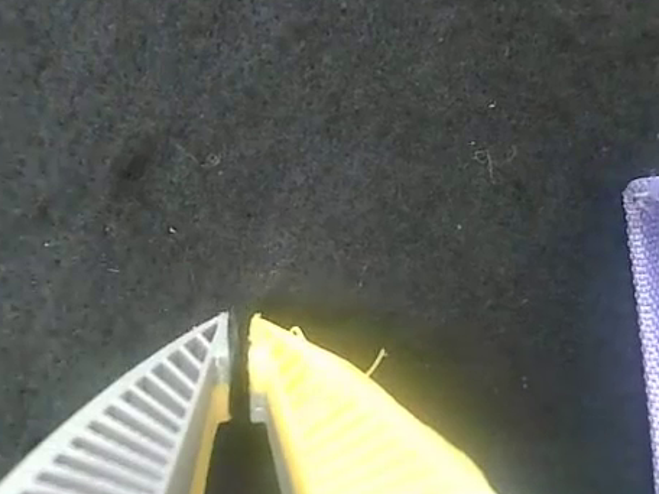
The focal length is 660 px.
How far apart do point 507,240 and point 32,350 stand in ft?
0.329

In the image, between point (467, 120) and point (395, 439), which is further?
point (467, 120)

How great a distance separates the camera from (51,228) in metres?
0.131

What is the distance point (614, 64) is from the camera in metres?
0.145

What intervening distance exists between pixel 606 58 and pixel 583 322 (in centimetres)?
5.8

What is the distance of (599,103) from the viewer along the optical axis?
14.5 cm

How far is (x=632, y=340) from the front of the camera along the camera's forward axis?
14.4 cm

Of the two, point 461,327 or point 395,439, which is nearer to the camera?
point 395,439

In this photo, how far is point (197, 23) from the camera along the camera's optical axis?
0.134 m

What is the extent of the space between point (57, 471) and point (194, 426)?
0.067 ft

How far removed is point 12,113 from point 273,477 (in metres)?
0.090

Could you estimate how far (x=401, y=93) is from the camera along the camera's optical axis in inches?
5.49

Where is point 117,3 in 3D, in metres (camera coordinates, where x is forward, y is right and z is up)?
(0.132, -0.043, 0.050)

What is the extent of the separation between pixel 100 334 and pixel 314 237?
0.047 m

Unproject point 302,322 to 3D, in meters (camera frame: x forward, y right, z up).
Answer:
(0.136, -0.006, -0.016)

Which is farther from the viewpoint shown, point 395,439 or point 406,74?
point 406,74

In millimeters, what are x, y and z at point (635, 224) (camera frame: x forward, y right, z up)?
(144, 66, 5)

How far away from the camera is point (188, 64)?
0.134m

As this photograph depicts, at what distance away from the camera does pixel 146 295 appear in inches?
5.23

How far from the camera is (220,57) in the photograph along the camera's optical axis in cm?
13.5

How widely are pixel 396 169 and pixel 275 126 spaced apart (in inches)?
1.07
